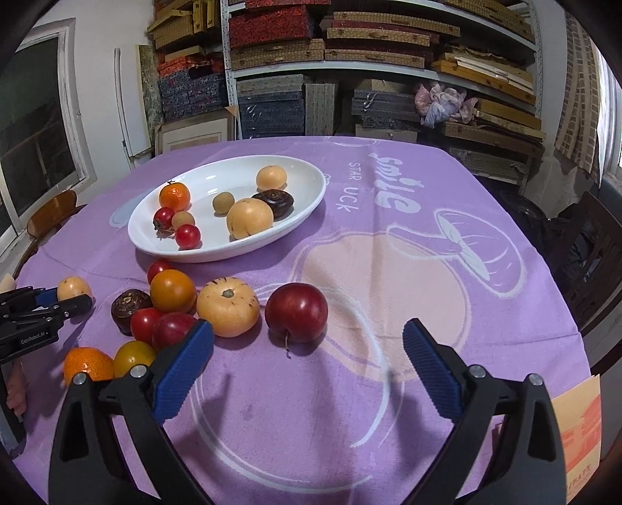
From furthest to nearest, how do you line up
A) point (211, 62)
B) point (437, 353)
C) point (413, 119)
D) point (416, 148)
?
point (211, 62)
point (413, 119)
point (416, 148)
point (437, 353)

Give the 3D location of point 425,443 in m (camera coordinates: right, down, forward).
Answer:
(0.070, 0.110, 0.094)

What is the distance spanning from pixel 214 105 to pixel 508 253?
1.615 meters

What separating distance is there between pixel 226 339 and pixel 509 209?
144.4 centimetres

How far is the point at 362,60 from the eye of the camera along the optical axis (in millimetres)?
894

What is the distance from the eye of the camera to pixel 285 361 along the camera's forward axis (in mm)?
146

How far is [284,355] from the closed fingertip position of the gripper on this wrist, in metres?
0.040

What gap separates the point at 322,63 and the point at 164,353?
135.9cm

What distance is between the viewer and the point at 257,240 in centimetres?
19.4

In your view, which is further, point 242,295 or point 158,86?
point 158,86

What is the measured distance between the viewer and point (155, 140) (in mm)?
1260

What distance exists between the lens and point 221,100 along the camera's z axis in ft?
3.913

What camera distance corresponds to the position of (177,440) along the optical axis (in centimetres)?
9.9

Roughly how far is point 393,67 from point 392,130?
0.366 metres

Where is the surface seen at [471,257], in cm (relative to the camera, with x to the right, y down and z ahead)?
(17.7, 0.2, 21.4)

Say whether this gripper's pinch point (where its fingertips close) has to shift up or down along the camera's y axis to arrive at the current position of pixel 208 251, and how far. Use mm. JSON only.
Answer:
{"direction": "up", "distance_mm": 40}

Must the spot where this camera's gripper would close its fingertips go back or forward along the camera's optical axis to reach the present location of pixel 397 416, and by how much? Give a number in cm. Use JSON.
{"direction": "back", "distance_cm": 1.8}

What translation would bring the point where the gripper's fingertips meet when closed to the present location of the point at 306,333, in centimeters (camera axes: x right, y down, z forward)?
(-0.2, 1.0, 1.0)

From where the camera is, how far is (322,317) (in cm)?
14.4

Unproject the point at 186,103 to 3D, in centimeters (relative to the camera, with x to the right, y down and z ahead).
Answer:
(-81.7, -103.1, 122.2)

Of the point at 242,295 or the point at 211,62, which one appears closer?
the point at 242,295

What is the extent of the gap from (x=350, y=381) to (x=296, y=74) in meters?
1.448

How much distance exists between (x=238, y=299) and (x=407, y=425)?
134 mm

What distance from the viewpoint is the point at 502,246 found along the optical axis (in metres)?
0.226

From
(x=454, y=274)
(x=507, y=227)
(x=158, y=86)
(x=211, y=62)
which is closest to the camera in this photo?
(x=454, y=274)

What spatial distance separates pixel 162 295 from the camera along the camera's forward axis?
0.506ft

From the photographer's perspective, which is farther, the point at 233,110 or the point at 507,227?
the point at 233,110
